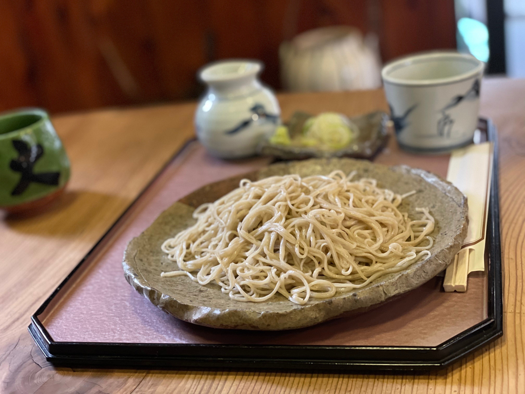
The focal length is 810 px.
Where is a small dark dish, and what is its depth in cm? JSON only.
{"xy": [354, 150], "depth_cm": 67.9}
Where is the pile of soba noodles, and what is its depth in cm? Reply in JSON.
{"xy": [300, 238], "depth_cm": 51.5}
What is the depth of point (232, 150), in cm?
73.0
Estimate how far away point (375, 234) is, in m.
0.528
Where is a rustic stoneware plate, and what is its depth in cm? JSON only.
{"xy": [280, 308], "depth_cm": 47.0}
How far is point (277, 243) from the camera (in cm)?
52.3
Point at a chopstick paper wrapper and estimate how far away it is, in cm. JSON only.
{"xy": [478, 201], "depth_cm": 55.4}
